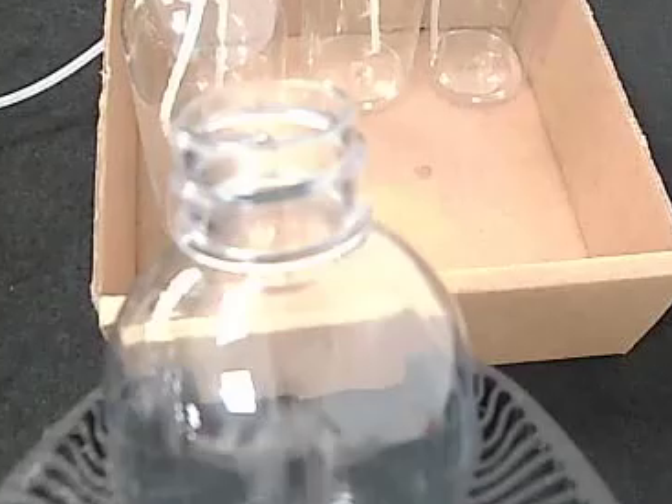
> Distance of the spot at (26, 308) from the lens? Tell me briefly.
Roughly 243 millimeters from the viewpoint.
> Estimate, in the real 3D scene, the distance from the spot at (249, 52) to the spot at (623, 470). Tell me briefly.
I'd say 152 millimeters.
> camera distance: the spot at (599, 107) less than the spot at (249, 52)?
No.
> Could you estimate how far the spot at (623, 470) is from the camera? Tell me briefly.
It's roughly 233 millimeters from the lens.
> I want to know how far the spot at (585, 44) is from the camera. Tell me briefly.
Somewhere near 258 millimeters.
